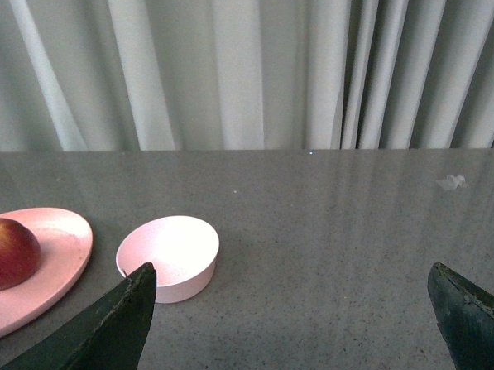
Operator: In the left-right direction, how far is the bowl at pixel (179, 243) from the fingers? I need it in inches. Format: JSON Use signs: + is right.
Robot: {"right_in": -4.9}
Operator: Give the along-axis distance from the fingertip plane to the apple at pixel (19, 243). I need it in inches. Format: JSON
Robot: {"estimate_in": 8.9}
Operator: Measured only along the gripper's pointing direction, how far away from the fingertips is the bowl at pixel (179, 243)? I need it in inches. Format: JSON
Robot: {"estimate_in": 10.8}
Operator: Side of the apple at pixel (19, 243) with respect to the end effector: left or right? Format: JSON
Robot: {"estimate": "left"}
